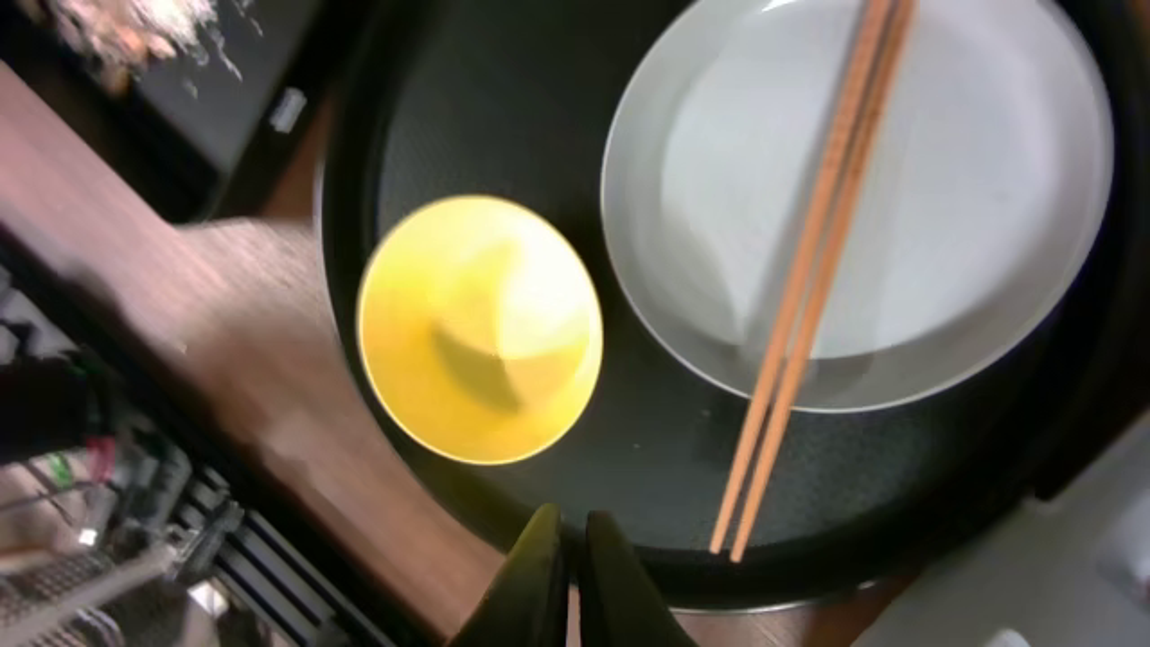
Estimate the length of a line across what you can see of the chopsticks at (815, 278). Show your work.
Physical size ≈ 1.7 cm
Edge pixels: (789, 271), (830, 283)
Apparent size = √((830 − 789)² + (283 − 271)²) = 43 px
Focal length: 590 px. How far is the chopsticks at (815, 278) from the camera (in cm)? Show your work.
Distance = focal length × physical size / apparent size = 590 × 1.7 / 43 = 23.3 cm
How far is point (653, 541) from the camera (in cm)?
29.3
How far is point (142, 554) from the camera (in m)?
0.371
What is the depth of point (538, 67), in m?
0.290
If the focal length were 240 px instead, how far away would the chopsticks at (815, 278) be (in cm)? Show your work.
Distance = focal length × physical size / apparent size = 240 × 1.7 / 43 = 9.5 cm
